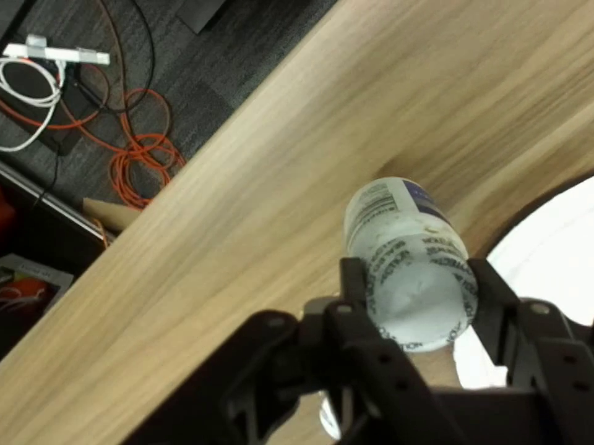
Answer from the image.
**Question:** Range to point [294, 402]?
1: 4.7 inches
2: 0.6 inches
3: 1.2 inches
4: 2.4 inches
**Answer:** 1

**Question:** Who is nearer to the camera, the white bottle located at [389, 207] or point [352, 57]?
1: point [352, 57]
2: the white bottle located at [389, 207]
**Answer:** 2

**Question:** Which is nearer to us in this shot, point [358, 44] or point [513, 361]?
1: point [358, 44]
2: point [513, 361]
**Answer:** 2

